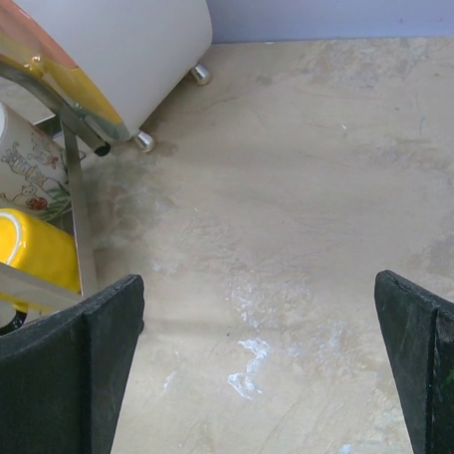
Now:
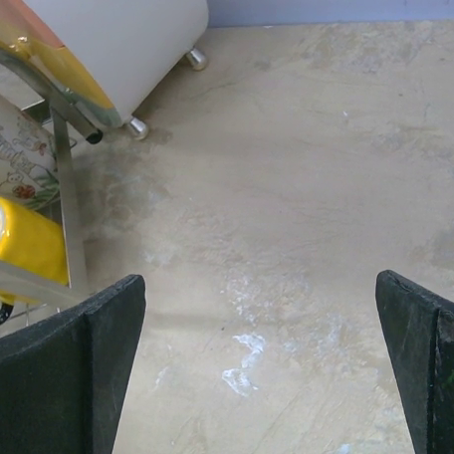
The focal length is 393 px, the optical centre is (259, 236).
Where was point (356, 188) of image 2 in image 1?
[355, 199]
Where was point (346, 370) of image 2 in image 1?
[347, 374]
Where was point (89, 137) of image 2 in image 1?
[97, 150]
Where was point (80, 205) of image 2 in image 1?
[88, 215]
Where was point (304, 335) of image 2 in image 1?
[306, 340]
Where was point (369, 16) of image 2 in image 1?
[367, 33]
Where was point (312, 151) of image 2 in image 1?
[312, 163]
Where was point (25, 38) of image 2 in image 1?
[38, 57]
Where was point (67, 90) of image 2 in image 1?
[76, 105]
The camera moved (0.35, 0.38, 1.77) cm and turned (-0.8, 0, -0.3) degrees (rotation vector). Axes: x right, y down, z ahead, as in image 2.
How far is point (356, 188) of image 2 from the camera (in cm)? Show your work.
In image 1: (355, 199)
Lens distortion: small
Without the rotation = (355, 199) rotated by (0.8, 0, 0.3) degrees = (355, 194)
Disparity in y = 194 - 188 = 6 px, too small to triangulate
Depth by eye ~ 42.3 cm
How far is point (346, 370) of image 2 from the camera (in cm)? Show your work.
In image 1: (347, 374)
Lens distortion: small
Without the rotation = (347, 374) rotated by (0.8, 0, 0.3) degrees = (346, 368)
Disparity in y = 368 - 370 = -2 px, too small to triangulate
Depth by eye ~ 36.1 cm
